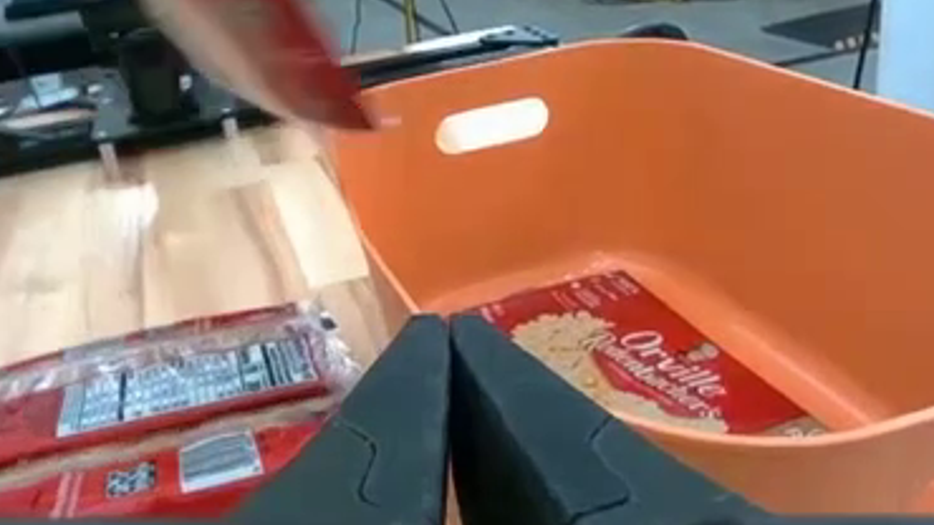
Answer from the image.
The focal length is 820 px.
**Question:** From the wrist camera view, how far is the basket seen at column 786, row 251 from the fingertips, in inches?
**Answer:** About 11.1 inches.

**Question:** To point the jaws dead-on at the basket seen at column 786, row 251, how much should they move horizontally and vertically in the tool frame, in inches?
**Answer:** Right 6.3 inches, down 3.3 inches.

